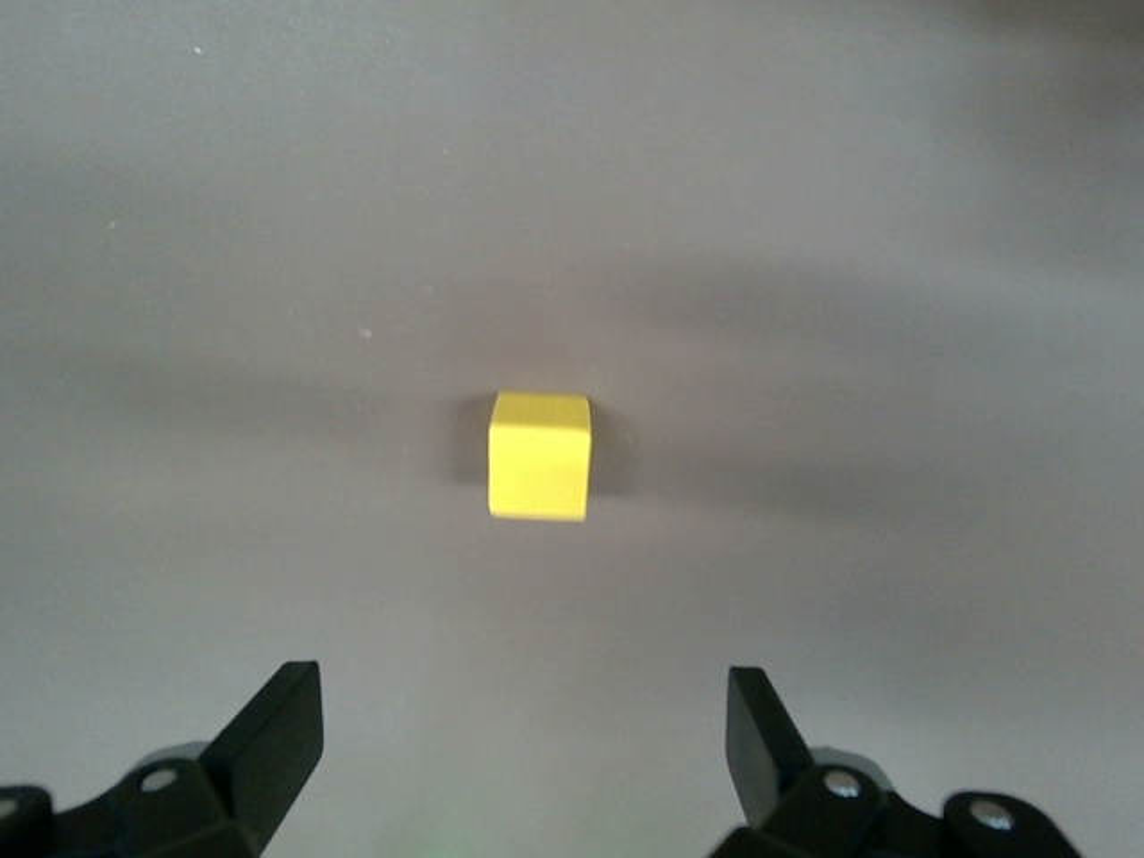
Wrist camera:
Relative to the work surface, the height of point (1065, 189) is 0.0 cm.
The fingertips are 23.4 cm off the work surface.
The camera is 35.9 cm above the work surface.
